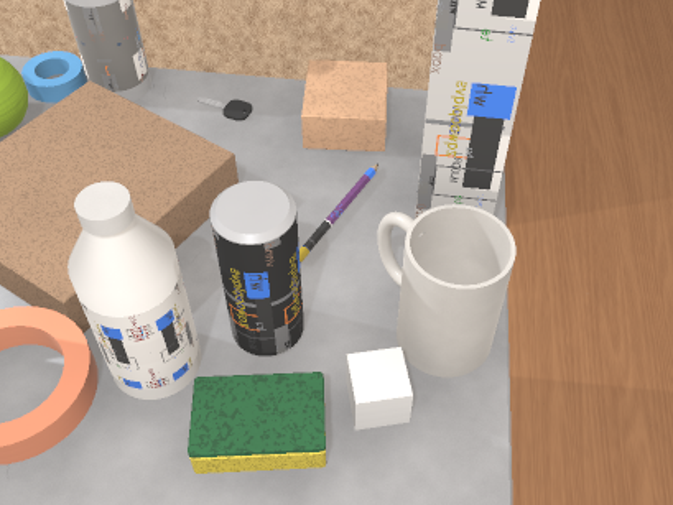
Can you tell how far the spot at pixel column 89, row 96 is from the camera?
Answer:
~69 cm
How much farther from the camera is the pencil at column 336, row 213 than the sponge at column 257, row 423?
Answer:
~15 cm
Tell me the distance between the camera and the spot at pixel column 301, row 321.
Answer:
~57 cm
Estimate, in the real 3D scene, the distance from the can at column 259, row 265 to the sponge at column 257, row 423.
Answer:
~10 cm
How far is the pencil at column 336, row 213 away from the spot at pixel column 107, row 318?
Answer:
~23 cm
